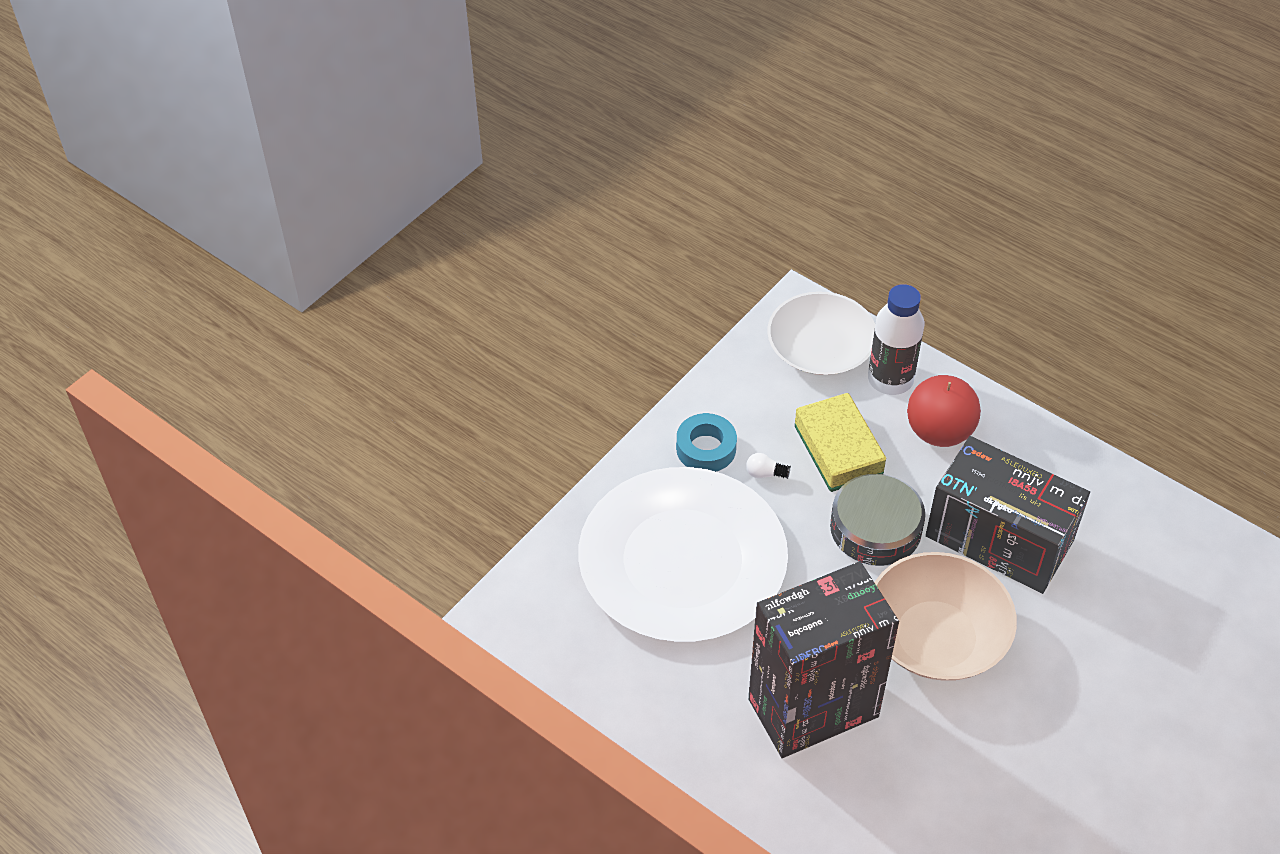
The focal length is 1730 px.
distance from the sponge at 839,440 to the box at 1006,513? Somewhere around 0.2 m.
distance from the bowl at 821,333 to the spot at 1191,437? Somewhere around 1.3 m.
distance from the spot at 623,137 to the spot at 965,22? Somewhere around 0.8 m.
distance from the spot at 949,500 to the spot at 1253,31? Somewhere around 2.2 m.
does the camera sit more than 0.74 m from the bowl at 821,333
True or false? True
